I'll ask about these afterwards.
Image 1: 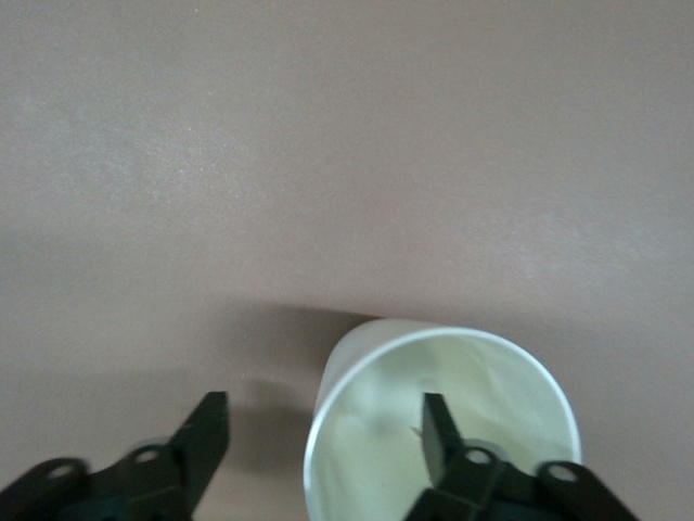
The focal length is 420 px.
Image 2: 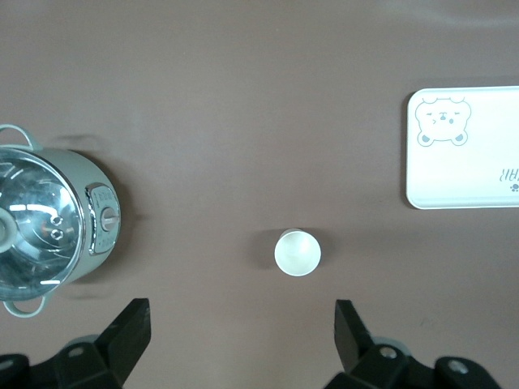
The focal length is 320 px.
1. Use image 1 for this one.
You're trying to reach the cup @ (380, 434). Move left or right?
Right.
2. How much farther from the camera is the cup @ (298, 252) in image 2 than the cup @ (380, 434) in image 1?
372 millimetres.
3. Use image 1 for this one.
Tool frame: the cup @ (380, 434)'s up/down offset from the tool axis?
Down: 16 millimetres.
